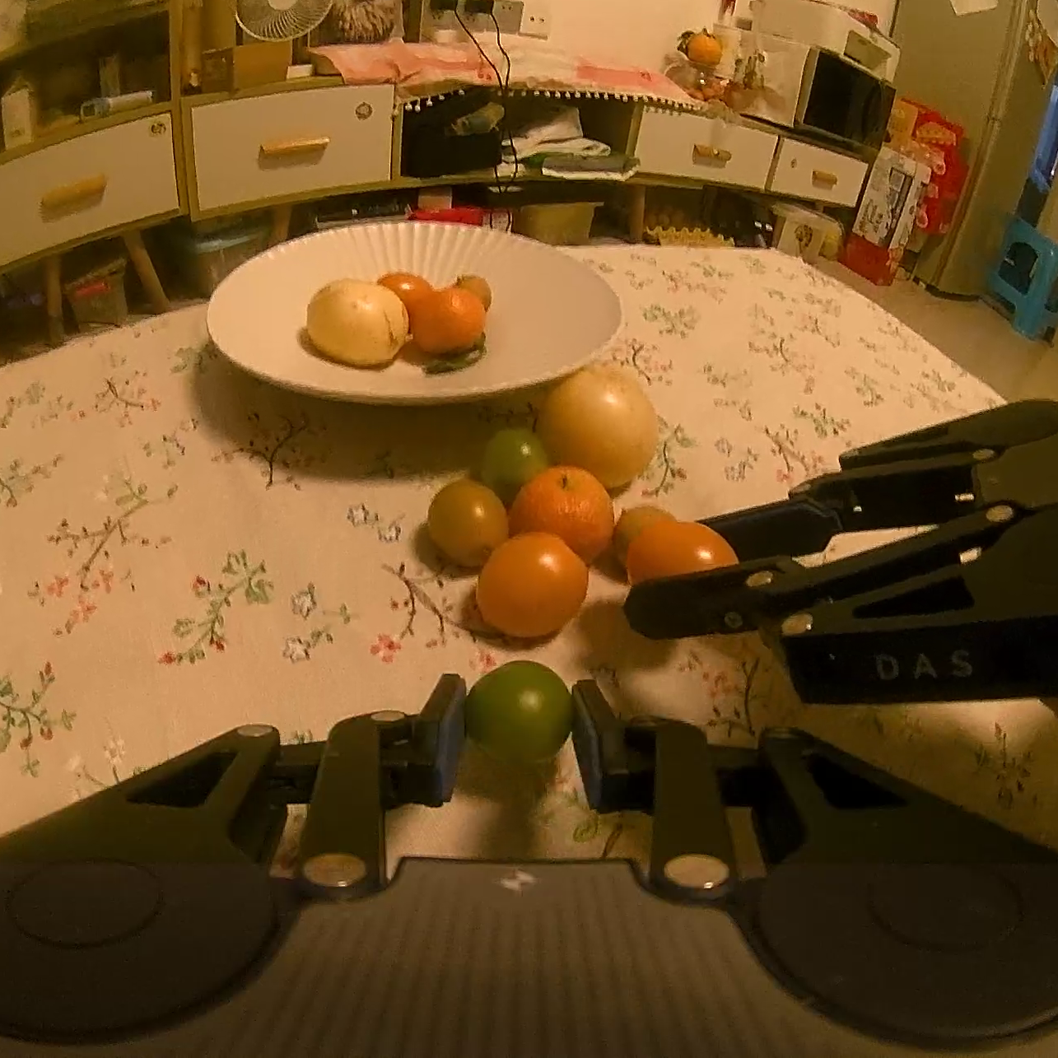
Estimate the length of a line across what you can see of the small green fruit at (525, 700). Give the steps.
Physical size ≈ 2.5 cm
Edges: (498, 756), (543, 665)
Size in the image = √((543 - 498)² + (756 - 665)²) = 102 px
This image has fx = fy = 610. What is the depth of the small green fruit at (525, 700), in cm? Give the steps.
Depth = focal length · physical size / size in the image = 610 · 2.5 / 102 = 15.0 cm
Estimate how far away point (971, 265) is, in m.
1.665
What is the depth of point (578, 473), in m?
0.220
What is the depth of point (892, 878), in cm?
4.9
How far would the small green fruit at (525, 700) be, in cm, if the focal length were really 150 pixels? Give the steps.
Depth = focal length · physical size / size in the image = 150 · 2.5 / 102 = 3.7 cm
